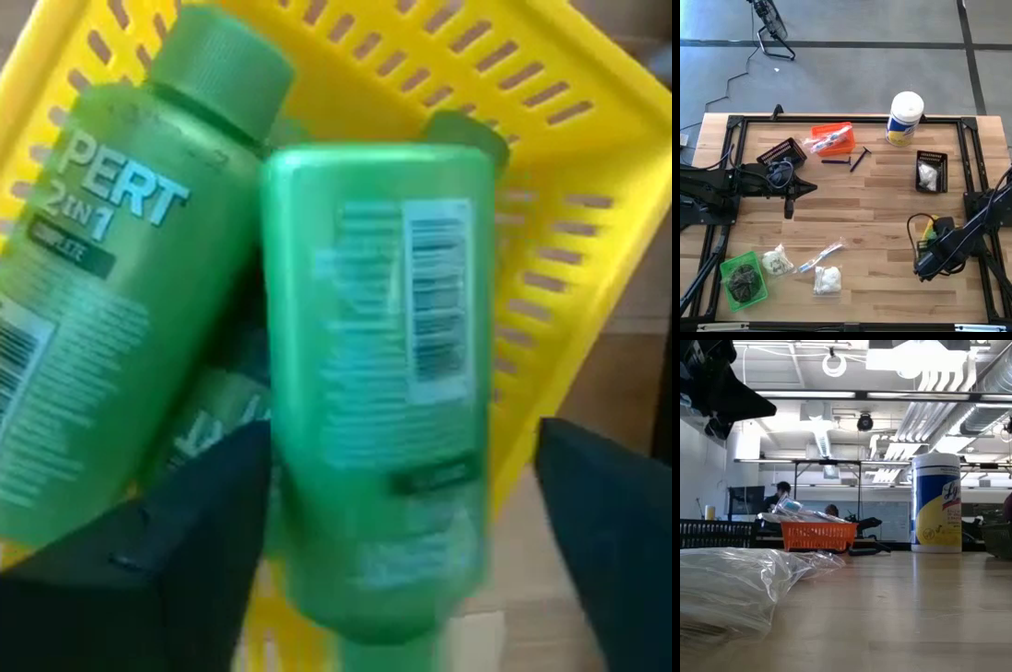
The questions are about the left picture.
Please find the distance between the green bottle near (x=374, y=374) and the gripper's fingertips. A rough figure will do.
2 centimetres
